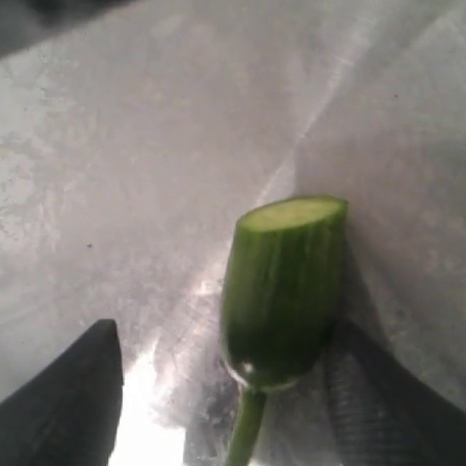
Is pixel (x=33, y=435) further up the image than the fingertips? No.
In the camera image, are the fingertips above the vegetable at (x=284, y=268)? No.
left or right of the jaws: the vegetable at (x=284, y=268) With the gripper as reference, the vegetable at (x=284, y=268) sits to the right.
